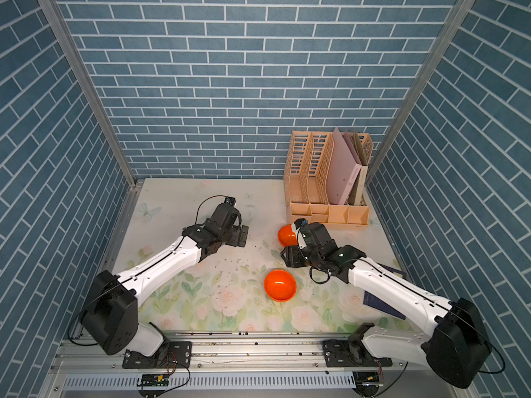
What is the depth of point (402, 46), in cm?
81.1
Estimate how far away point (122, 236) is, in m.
1.042
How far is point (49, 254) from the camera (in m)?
0.718
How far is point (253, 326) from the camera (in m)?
0.809
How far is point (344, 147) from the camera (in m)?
0.947
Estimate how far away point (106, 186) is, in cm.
103.9
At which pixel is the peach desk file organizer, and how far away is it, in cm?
(367, 143), 104.5 cm
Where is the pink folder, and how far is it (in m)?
(346, 168), 0.895 m
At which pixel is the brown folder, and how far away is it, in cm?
(356, 198), 98.8 cm
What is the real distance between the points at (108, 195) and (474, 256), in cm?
130.0
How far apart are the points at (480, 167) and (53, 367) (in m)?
1.360
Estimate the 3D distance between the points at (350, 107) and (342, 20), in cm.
31.3
